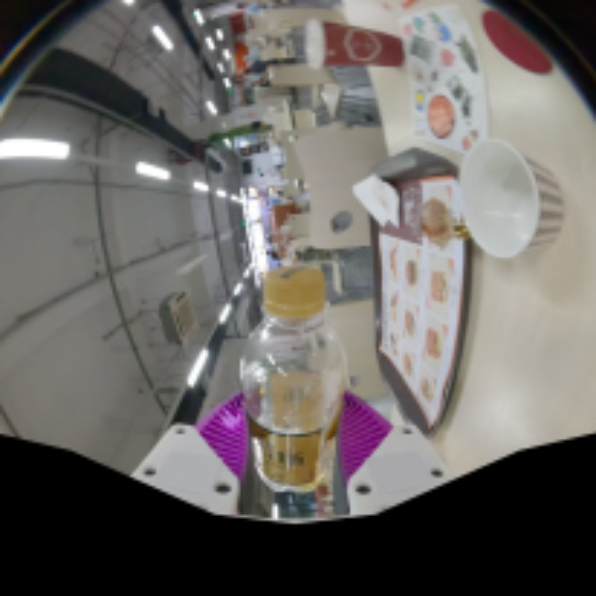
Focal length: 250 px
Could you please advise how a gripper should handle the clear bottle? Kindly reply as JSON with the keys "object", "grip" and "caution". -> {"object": "clear bottle", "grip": "hold it around the body with gentle, even pressure", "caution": "keep it upright and avoid squeezing hard, as there is liquid inside"}
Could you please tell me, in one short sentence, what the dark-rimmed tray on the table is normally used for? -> It is normally used for carrying and serving food and drinks.
How far off is the bottle at pixel <293, 377> from the spot at pixel <279, 91>? Answer in m. -> Approximately 6.887 m.
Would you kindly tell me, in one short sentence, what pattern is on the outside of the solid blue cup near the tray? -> The cup near the tray isn't solid blue; it is white with brownish stripes on the outside.
